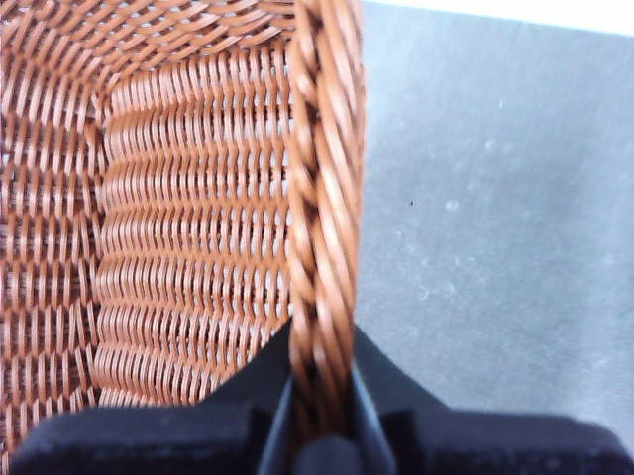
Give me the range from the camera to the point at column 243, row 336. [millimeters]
Around 192 millimeters.
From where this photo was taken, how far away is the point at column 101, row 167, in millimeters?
Around 246 millimeters.
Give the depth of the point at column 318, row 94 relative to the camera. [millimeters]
Around 95 millimeters.
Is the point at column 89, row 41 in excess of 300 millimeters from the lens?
No.
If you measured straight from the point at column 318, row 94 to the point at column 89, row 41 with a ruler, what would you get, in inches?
Around 7.1 inches.
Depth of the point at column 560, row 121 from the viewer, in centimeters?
Around 47.7 centimeters.
